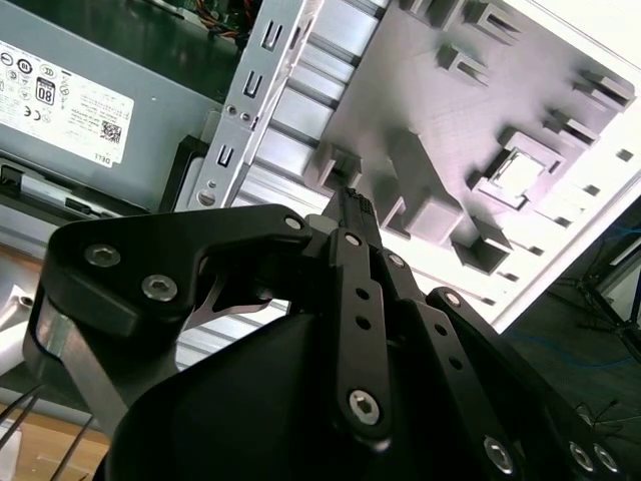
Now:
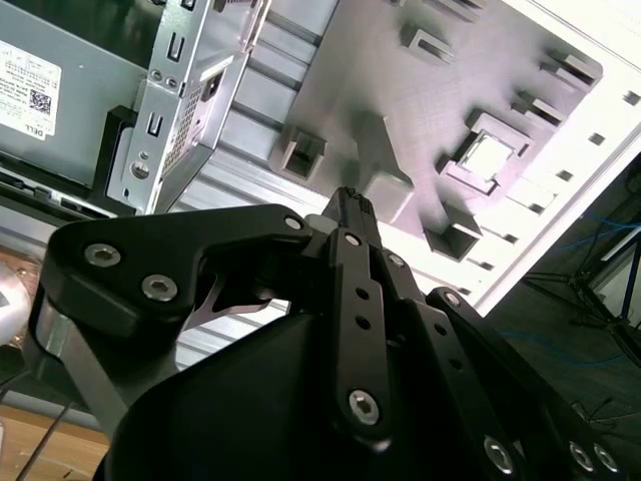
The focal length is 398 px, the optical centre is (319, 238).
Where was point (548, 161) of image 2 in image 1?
[576, 177]
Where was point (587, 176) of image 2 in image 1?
[614, 191]
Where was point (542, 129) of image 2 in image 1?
[573, 147]
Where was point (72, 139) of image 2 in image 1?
[138, 167]
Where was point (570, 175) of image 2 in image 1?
[597, 190]
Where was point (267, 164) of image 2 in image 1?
[302, 180]
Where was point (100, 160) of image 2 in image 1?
[168, 188]
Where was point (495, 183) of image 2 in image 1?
[525, 199]
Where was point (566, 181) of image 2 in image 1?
[593, 196]
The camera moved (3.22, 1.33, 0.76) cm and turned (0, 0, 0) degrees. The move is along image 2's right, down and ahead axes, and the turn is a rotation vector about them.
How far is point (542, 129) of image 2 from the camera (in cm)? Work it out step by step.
Same point in image 1: (573, 147)
Lens distortion: small
Without the rotation = (573, 147) rotated by (0, 0, 0) degrees = (573, 147)
Parallax in x = 573 - 542 = 31 px
Pixels from centre = 573 - 319 = 254 px
Depth = (focal length * move right - pixels from centre * move ahead) / parallax = (398 * 3.22 - 254 * 0.76) / 31 = (1281.56 - 193.04) / 31 = 1088.52 / 31 = 35.1 cm
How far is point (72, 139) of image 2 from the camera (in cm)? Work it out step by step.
Same point in image 1: (138, 167)
Lens distortion: small
Without the rotation = (138, 167) rotated by (0, 0, 0) degrees = (138, 167)
Parallax in x = 138 - 72 = 66 px
Pixels from centre = 138 - 319 = -181 px
Depth = (focal length * move right - pixels from centre * move ahead) / parallax = (398 * 3.22 - (-181) * 0.76) / 66 = (1281.56 - (-137.56)) / 66 = 1419.12 / 66 = 21.5 cm
